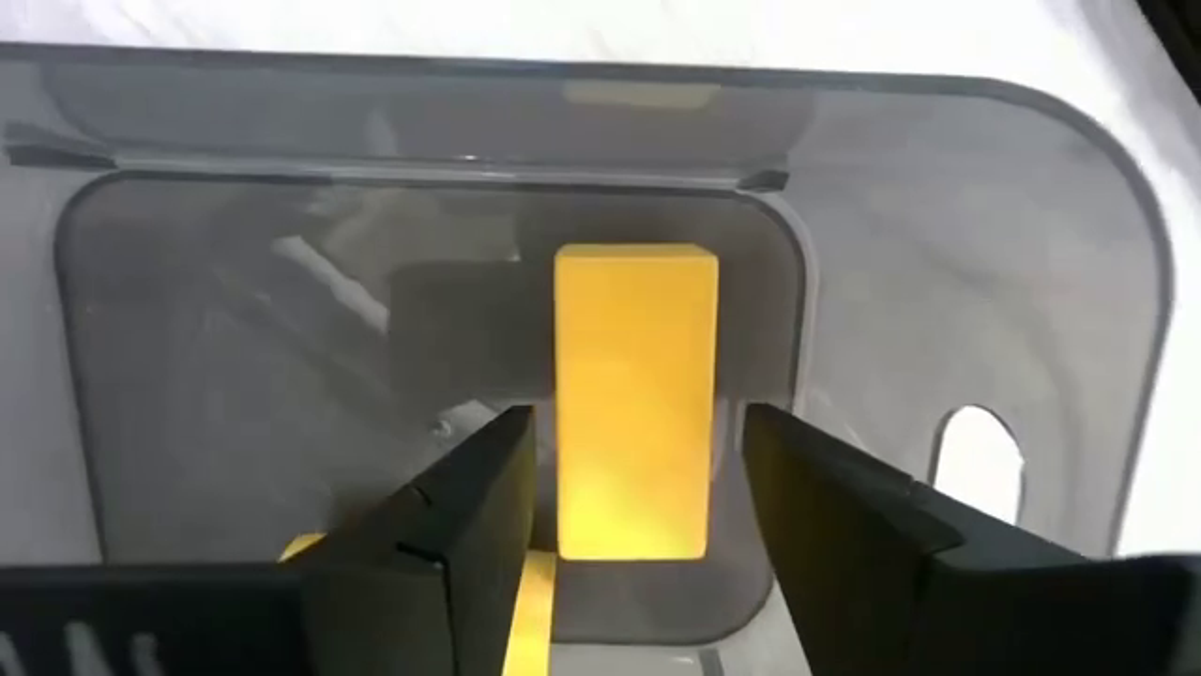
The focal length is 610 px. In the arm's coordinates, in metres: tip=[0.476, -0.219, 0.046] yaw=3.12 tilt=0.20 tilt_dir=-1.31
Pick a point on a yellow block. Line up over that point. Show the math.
Yellow block: at (635, 399)
Where the gripper would land: (653, 433)
Offset right in the image ≈ -0.003 m
Offset up in the image ≈ 0.007 m
Image right, in the arm's axes = (cos(yaw), sin(yaw)) = (cos(3.12), sin(3.12)) = (-1.000, 0.022)
Image up, in the arm's axes = (-sin(yaw), cos(yaw)) = (-0.022, -1.000)
Move = offset right * image right + offset up * image up = -0.003 * (-1.000, 0.022) + 0.007 * (-0.022, -1.000) = (0.003, -0.007) m
Target = tip + move = (0.476, -0.219) + (0.003, -0.007) = (0.479, -0.226) m
Length of the move = sqrt(0.003^2 + (-0.007)^2) = 0.008 m
Lined up before the move (within 0.02 m)? 0.008 < 0.02, so yes
